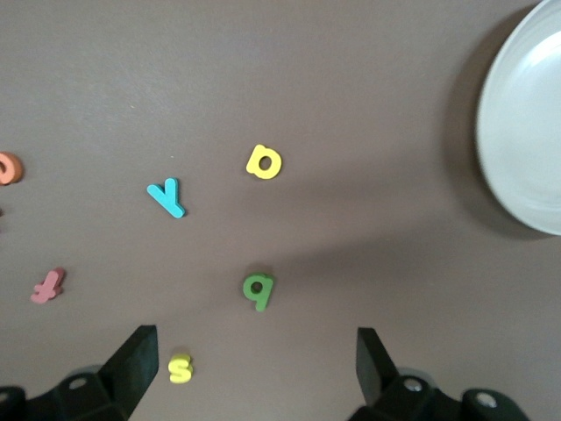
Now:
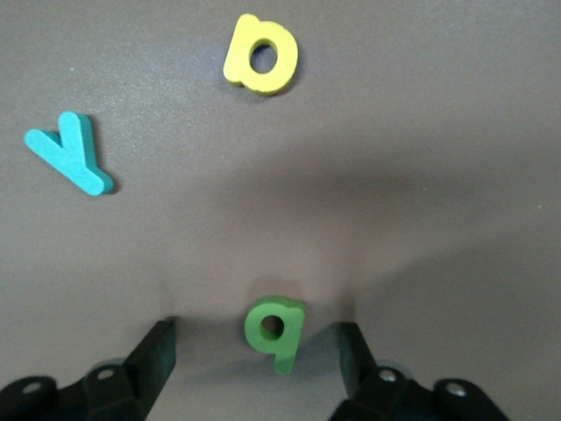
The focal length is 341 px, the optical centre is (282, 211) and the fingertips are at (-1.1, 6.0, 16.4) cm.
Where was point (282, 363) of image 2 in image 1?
[260, 306]
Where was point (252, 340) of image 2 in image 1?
[246, 293]
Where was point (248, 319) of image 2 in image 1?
[245, 282]
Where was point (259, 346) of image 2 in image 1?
[249, 296]
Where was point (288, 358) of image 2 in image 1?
[263, 303]
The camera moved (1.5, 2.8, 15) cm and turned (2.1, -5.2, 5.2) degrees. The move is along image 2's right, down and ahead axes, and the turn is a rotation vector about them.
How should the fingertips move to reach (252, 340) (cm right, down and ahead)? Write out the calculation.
Match in image 1: (246, 293)
Lens distortion: small
Corrected for the turn = (246, 293) rotated by (-2.1, 5.2, -5.2) degrees = (285, 307)
Shift in x = 285 - 252 = 33 px
Pixels from centre = 285 - 282 = 3 px
Depth = (focal length * move right - pixels from centre * move ahead) / shift = (341 * 1.5 - 3 * 15) / 33 = (511.5 - 45) / 33 = 466.5 / 33 = 14.1 cm
Right of the camera = (x - centre x) * depth / focal length = (252 - 282) * 14.1 / 341 = -1.2 cm
Down from the camera = (y - centre y) * depth / focal length = (340 - 211) * 14.1 / 341 = 5.3 cm
From the fingertips = (right, down, depth) - fingertips = (-1.2, 5.3, 14.1) - (-1.1, 6.0, 16.4) = (-0.1, -0.7, -2.3) cm
Between the fingers? yes
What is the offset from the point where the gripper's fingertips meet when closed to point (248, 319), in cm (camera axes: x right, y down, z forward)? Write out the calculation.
Match in image 1: (245, 282)
Lens distortion: small
Corrected for the turn = (245, 282) rotated by (-2.1, 5.2, -5.2) degrees = (283, 296)
Shift in x = 283 - 248 = 35 px
Pixels from centre = 283 - 282 = 1 px
Depth = (focal length * move right - pixels from centre * move ahead) / shift = (341 * 1.5 - 1 * 15) / 35 = (511.5 - 15) / 35 = 496.5 / 35 = 14.2 cm
Right of the camera = (x - centre x) * depth / focal length = (248 - 282) * 14.2 / 341 = -1.4 cm
Down from the camera = (y - centre y) * depth / focal length = (319 - 211) * 14.2 / 341 = 4.5 cm
From the fingertips = (right, down, depth) - fingertips = (-1.4, 4.5, 14.2) - (-1.1, 6.0, 16.4) = (-0.3, -1.5, -2.2) cm
Between the fingers? maybe
